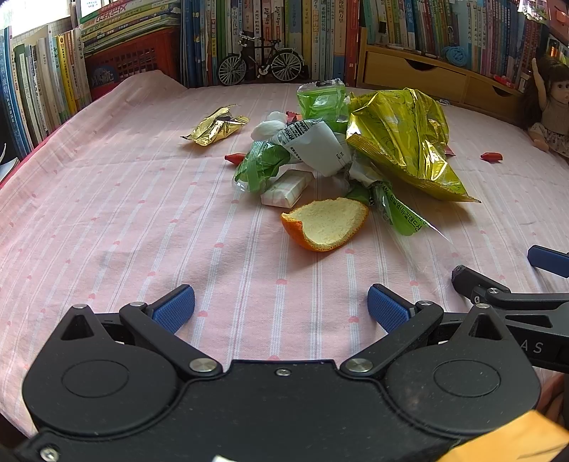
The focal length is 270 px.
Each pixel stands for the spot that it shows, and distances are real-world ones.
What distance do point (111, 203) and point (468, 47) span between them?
692mm

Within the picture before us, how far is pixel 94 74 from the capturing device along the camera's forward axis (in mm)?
413

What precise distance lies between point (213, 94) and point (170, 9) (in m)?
0.212

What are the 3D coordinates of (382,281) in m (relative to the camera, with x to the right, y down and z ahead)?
(0.064, 0.036, 0.158)

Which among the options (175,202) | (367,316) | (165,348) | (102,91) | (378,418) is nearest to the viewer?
(378,418)

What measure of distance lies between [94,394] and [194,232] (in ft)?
0.501

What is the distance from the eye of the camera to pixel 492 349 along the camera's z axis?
5.3 cm

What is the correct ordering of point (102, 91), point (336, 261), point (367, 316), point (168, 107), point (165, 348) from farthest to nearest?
1. point (102, 91)
2. point (168, 107)
3. point (336, 261)
4. point (367, 316)
5. point (165, 348)

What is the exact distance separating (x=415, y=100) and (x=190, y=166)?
230 millimetres

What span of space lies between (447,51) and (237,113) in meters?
0.470

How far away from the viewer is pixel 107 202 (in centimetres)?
21.3

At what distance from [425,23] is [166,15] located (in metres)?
0.537

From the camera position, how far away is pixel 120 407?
0.039 meters

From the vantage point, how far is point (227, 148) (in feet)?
0.886

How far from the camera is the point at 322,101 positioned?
0.193 meters

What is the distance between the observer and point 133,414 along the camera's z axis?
38 mm

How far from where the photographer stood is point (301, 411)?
0.045 m

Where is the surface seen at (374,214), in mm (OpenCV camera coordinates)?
(70, -8, 196)

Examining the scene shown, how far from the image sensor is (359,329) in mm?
137

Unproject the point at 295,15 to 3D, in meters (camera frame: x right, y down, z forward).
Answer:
(0.026, -0.423, 0.416)

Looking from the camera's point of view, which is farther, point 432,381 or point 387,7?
point 387,7

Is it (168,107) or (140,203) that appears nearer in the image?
(140,203)

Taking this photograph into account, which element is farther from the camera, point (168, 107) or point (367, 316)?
point (168, 107)
